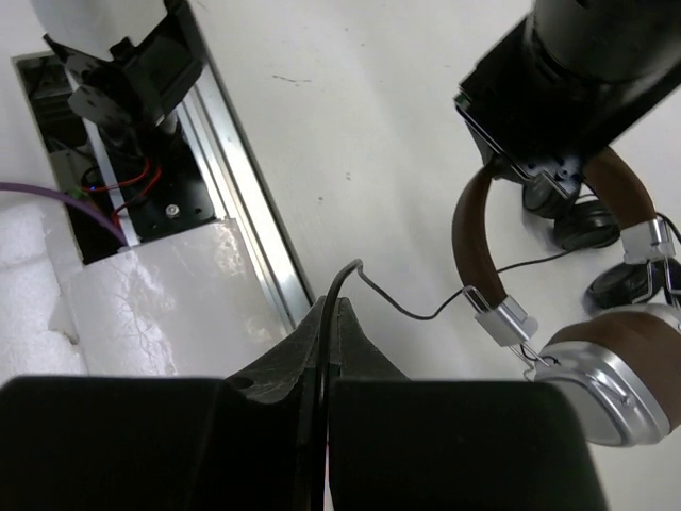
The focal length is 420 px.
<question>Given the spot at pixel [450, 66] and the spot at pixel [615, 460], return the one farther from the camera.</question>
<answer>The spot at pixel [450, 66]</answer>
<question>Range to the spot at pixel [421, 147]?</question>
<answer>47.3 cm</answer>
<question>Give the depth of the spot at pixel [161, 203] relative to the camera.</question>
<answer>37.2 cm</answer>
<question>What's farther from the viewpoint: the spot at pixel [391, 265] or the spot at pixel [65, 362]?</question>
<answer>The spot at pixel [391, 265]</answer>
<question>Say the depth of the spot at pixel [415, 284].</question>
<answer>42.5 cm</answer>
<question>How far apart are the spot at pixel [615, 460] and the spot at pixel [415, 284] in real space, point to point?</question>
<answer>28.2 cm</answer>
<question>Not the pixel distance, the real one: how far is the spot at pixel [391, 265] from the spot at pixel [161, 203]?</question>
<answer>22.4 cm</answer>
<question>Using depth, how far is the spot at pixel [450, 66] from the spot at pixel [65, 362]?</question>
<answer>51.1 cm</answer>
